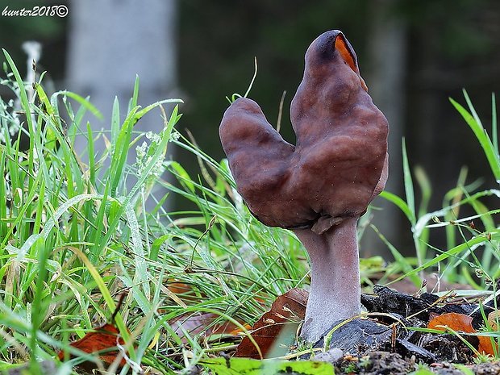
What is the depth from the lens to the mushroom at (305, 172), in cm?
67.8
